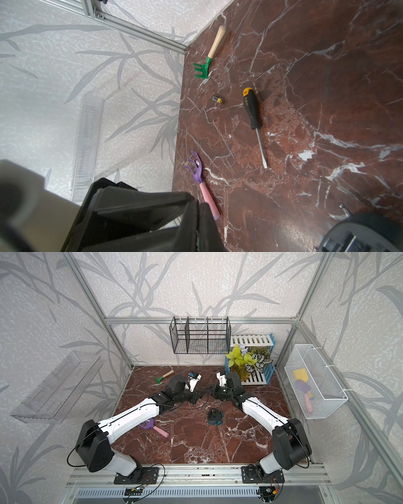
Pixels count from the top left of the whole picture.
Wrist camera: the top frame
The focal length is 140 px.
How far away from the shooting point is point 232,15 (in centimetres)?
40.4

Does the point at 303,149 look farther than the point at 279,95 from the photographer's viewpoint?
No

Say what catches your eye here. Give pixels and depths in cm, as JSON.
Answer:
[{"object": "screwdriver", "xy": [253, 111], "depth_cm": 29.4}, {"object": "bench", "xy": [305, 65], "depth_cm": 23.4}, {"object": "green rake", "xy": [204, 67], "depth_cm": 50.4}, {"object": "purple-and-pink fork", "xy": [201, 181], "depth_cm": 45.4}, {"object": "battery", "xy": [218, 100], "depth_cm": 40.9}]

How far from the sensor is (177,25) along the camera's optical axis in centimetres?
58.8

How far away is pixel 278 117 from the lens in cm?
26.7

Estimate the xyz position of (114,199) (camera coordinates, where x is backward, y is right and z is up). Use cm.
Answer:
(-12.0, -6.9, -5.7)

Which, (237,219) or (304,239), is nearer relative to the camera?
(304,239)

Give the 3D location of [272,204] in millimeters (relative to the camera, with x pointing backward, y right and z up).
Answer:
(-264, 140, -136)

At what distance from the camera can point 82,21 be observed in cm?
55.1

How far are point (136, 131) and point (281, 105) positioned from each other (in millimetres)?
610

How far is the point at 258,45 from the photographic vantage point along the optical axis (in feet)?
1.045

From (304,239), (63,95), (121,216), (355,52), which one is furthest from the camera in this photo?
(63,95)

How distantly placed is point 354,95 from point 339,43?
0.074 metres

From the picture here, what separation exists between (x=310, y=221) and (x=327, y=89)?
185 millimetres

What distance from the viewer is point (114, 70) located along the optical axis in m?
0.616

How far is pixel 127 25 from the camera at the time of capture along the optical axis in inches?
23.72

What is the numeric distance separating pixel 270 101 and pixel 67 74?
710mm

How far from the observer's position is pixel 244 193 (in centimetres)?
32.1
